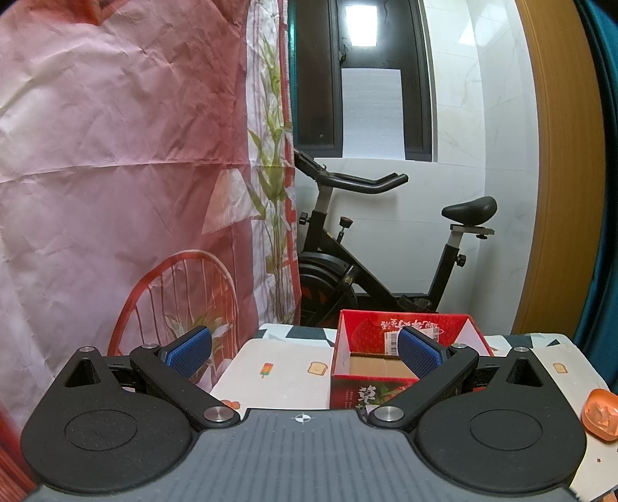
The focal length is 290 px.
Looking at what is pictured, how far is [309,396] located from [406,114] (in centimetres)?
143.5

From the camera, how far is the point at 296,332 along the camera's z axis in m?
0.788

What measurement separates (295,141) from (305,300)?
0.889 m

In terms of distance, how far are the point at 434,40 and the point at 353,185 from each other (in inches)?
41.25

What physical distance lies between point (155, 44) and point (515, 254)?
1249 millimetres

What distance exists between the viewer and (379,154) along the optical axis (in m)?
1.419

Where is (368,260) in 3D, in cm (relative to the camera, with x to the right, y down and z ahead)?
(33.2, -0.3, 146.8)

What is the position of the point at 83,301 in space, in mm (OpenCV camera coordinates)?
(-240, 44, 245)

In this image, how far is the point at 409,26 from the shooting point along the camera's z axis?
1165mm

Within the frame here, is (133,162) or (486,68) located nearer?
(133,162)

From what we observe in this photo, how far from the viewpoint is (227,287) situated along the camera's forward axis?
612mm

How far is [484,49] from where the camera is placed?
0.909 m

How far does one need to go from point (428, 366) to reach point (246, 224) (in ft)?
2.047

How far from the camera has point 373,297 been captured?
4.054 ft

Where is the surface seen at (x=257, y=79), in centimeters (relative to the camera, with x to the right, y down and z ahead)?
(-12.5, -48.7, 65.8)

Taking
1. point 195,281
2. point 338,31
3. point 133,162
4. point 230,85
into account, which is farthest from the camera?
point 338,31

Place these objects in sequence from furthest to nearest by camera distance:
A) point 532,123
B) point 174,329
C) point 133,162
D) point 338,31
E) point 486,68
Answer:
point 338,31, point 486,68, point 532,123, point 174,329, point 133,162

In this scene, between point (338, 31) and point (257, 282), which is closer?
point (257, 282)

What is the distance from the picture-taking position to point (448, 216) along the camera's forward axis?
41.87 inches

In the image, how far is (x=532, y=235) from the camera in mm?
775

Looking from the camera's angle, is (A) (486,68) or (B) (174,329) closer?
(B) (174,329)

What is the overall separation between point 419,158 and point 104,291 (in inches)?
58.48

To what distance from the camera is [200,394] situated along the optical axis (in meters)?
0.068
